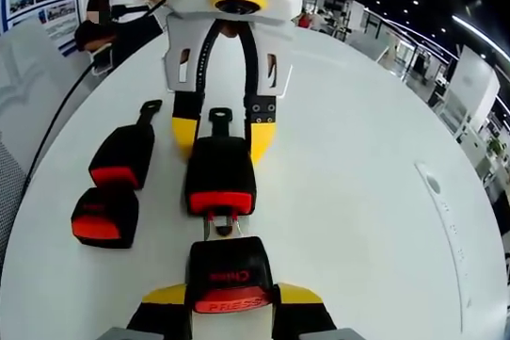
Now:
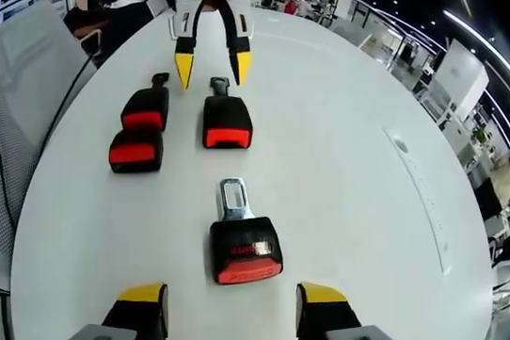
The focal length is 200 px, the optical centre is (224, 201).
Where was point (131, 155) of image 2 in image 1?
[95, 232]
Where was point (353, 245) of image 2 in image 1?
[370, 337]
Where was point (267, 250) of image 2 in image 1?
moved
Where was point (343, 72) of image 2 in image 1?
[366, 92]
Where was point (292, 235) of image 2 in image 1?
hidden
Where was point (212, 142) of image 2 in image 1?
[199, 208]
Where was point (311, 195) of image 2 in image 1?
[329, 281]
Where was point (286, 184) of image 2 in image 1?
[297, 269]
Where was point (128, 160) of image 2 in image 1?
[92, 236]
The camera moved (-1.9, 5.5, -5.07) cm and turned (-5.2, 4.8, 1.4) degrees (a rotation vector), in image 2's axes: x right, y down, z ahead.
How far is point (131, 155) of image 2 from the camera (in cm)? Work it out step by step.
In image 1: (95, 232)
Lens distortion: too large to triangulate
Depth ≈ 16.7 cm
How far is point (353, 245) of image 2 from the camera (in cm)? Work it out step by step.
In image 1: (370, 337)
Lens distortion: too large to triangulate
Depth ≈ 17.1 cm
